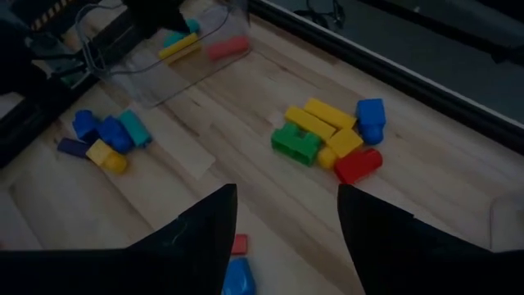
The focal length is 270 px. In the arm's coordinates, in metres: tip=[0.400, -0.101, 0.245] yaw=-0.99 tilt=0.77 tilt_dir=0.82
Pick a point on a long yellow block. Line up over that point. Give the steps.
Long yellow block: at (346, 142)
Going straight down, the gripper lands at: (316, 237)
Gap right in the image ~ 0.048 m
Gap up in the image ~ 0.117 m
Image right, in the arm's axes = (cos(yaw), sin(yaw)) = (cos(-0.99), sin(-0.99)) = (0.549, -0.836)
Image up, in the arm's axes = (-sin(yaw), cos(yaw)) = (0.836, 0.549)
Move = gap right * image right + gap up * image up = 0.048 * (0.549, -0.836) + 0.117 * (0.836, 0.549) = (0.124, 0.024) m
New position = tip + move = (0.400, -0.101) + (0.124, 0.024) = (0.524, -0.077) m
Length of the move = sqrt(0.124**2 + 0.024**2) = 0.126 m
Already lined up (within 0.02 m)? 0.126 >= 0.02, so no
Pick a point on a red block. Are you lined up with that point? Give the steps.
Red block: at (357, 165)
Going straight down, the gripper lands at: (316, 237)
Gap right in the image ~ 0.058 m
Gap up in the image ~ 0.084 m
Image right, in the arm's axes = (cos(yaw), sin(yaw)) = (cos(-0.99), sin(-0.99)) = (0.549, -0.836)
Image up, in the arm's axes = (-sin(yaw), cos(yaw)) = (0.836, 0.549)
Move = gap right * image right + gap up * image up = 0.058 * (0.549, -0.836) + 0.084 * (0.836, 0.549) = (0.102, -0.002) m
New position = tip + move = (0.400, -0.101) + (0.102, -0.002) = (0.502, -0.103) m
Length of the move = sqrt(0.102**2 + (-0.002)**2) = 0.102 m
Lined up (within 0.02 m)? 0.102 >= 0.02, so no
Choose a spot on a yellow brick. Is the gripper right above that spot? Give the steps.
Yellow brick: at (309, 123)
Going straight down, the gripper lands at: (316, 237)
Gap right in the image ~ 0.002 m
Gap up in the image ~ 0.156 m
Image right, in the arm's axes = (cos(yaw), sin(yaw)) = (cos(-0.99), sin(-0.99)) = (0.549, -0.836)
Image up, in the arm's axes = (-sin(yaw), cos(yaw)) = (0.836, 0.549)
Move = gap right * image right + gap up * image up = 0.002 * (0.549, -0.836) + 0.156 * (0.836, 0.549) = (0.132, 0.084) m
New position = tip + move = (0.400, -0.101) + (0.132, 0.084) = (0.532, -0.017) m
Length of the move = sqrt(0.132**2 + 0.084**2) = 0.156 m
Lined up (within 0.02 m)? 0.156 >= 0.02, so no
